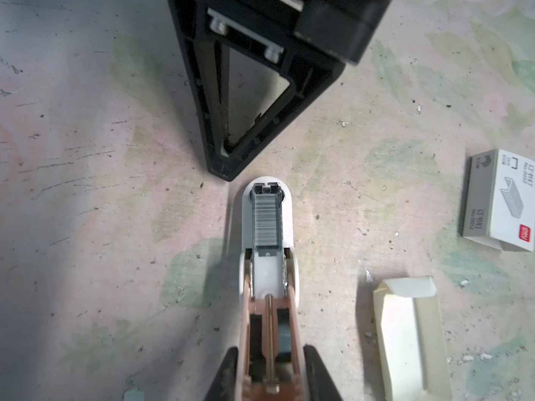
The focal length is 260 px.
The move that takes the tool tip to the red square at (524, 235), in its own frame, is 15cm right, 1cm up and 7cm forward.
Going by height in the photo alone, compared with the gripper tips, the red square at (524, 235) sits higher.
